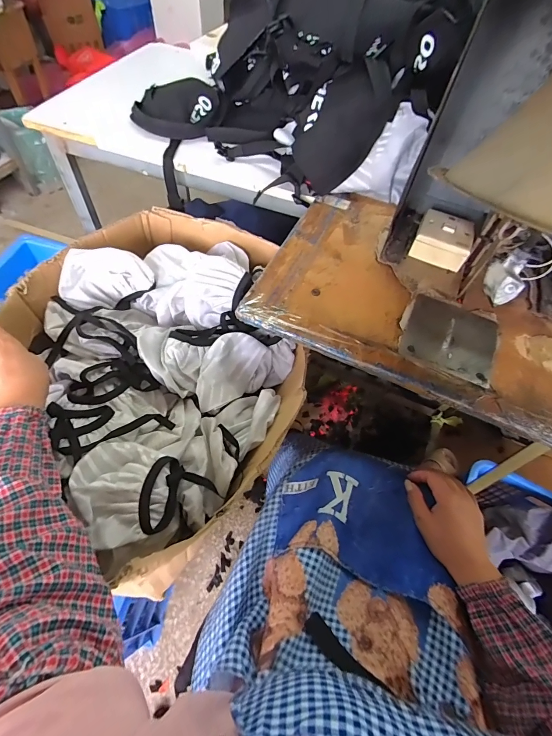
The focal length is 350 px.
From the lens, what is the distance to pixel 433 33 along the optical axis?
1.814 feet

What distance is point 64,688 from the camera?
19.0 centimetres

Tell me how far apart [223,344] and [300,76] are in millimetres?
633

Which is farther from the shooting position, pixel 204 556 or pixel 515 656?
pixel 204 556

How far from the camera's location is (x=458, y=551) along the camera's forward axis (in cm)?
43.6

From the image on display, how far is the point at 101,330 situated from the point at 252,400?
25.5cm

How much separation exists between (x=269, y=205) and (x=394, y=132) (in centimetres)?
29.7

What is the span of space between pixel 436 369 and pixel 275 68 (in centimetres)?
75.7

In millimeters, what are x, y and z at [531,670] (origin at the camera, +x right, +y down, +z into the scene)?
(261, 309, 355)

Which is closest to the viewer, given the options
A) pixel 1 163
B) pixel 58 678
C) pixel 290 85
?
pixel 58 678

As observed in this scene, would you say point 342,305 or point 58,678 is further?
point 342,305

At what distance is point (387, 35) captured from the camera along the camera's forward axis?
1.965 feet

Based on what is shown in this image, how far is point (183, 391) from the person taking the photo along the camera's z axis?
21.04 inches

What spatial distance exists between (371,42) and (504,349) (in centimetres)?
57.1

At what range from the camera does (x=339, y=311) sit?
51.8 cm

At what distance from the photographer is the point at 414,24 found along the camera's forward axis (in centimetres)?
57.1

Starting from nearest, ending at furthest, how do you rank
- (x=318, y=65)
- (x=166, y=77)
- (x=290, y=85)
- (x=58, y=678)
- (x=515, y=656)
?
(x=58, y=678), (x=515, y=656), (x=318, y=65), (x=290, y=85), (x=166, y=77)

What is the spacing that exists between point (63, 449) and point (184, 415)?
15.7 centimetres

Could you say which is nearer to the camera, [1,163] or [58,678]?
[58,678]

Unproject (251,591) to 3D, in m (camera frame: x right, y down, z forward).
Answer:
(-0.031, 0.289, 0.449)

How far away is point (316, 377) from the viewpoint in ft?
4.30

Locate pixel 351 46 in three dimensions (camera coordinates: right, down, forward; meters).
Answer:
(0.130, -0.558, 0.603)

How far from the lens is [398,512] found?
490 mm
